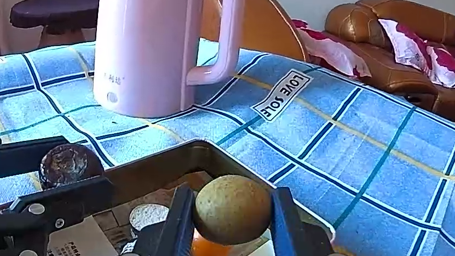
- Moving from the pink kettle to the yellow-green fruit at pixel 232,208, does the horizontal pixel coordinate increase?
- yes
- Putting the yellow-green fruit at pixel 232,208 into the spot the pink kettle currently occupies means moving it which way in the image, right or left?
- left
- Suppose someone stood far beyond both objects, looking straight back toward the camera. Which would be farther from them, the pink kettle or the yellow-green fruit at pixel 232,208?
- the yellow-green fruit
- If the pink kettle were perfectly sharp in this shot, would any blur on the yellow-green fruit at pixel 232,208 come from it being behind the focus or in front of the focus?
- in front of the focus
